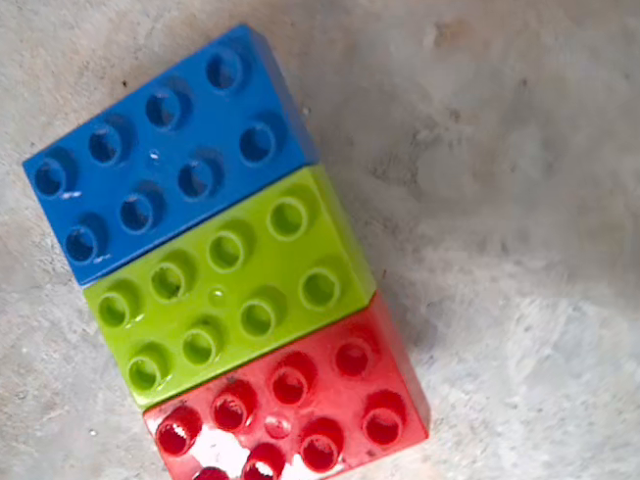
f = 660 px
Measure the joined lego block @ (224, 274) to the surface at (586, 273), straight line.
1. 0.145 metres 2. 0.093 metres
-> 2.
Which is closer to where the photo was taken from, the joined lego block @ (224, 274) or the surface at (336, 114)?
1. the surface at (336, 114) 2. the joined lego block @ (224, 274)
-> 2.
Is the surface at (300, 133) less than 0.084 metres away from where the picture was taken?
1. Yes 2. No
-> 2.
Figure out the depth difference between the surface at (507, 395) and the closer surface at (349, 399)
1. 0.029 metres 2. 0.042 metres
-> 1.
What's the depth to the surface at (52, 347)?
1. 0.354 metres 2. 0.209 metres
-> 2.
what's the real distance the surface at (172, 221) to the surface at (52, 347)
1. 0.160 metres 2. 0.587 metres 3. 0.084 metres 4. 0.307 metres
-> 3.
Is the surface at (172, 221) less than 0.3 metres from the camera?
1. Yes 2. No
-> 1.
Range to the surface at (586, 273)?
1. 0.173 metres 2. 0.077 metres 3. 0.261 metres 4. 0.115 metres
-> 1.
